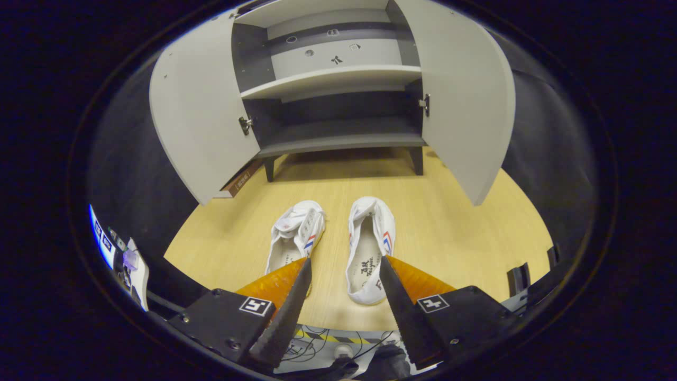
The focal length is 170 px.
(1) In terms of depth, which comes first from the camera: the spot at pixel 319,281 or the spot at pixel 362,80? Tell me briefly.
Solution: Pretty sure it's the spot at pixel 319,281.
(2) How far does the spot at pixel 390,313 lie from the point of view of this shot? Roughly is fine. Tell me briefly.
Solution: About 197 mm from the camera.
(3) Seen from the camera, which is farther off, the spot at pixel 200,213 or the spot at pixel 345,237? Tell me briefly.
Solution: That's the spot at pixel 200,213.
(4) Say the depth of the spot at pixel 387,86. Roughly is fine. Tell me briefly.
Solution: It's about 510 mm away.
